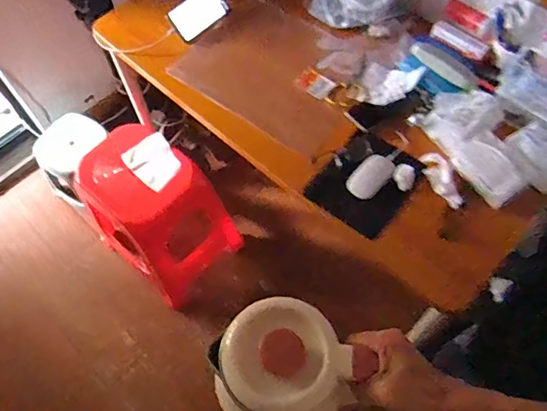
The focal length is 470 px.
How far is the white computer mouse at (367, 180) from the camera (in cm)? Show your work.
Edge pixels: (352, 195), (389, 158)
True size ≈ 10.8 cm
Size in the image = sqrt((389 - 352)^2 + (195 - 158)^2) = 52 px
Depth = focal length * true size / size in the image = 470 * 10.8 / 52 = 97.6 cm
